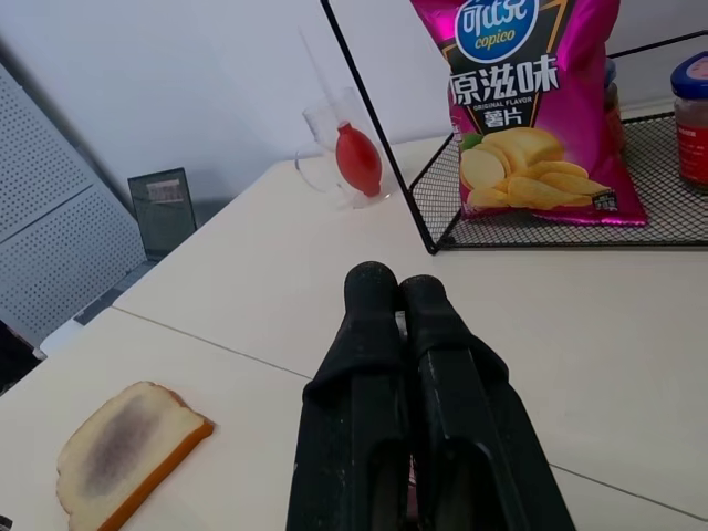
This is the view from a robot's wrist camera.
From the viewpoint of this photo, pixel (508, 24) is 0.273 m away.
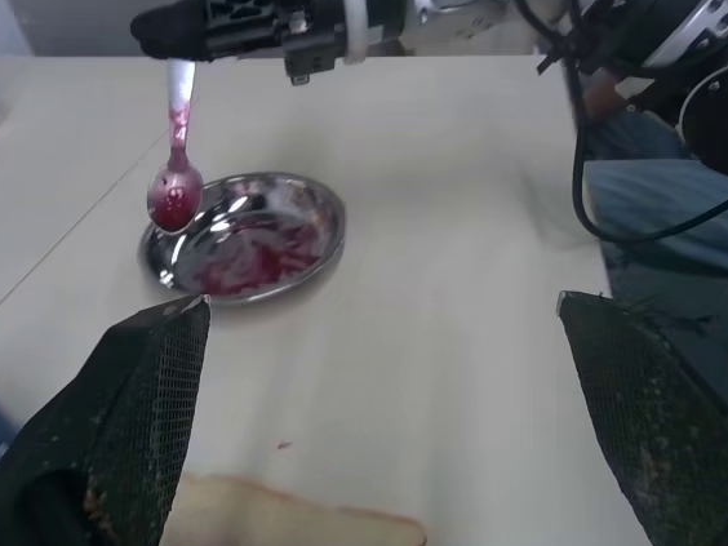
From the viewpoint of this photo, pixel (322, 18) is 0.249 m away.
